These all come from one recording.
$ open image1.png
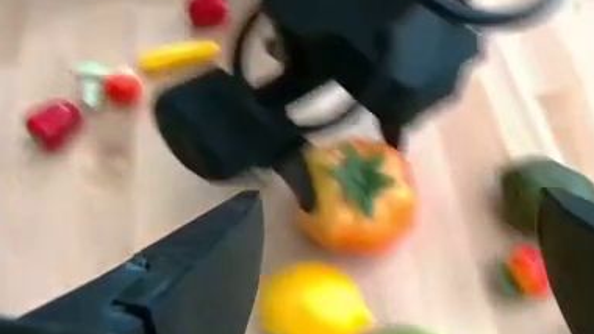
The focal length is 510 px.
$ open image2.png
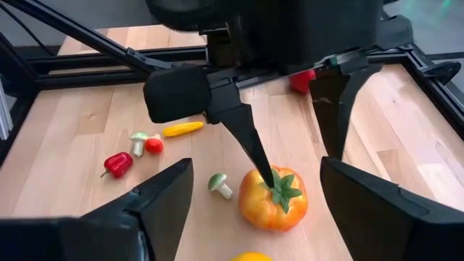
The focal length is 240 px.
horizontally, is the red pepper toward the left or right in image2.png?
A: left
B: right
A
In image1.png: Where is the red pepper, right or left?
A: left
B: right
A
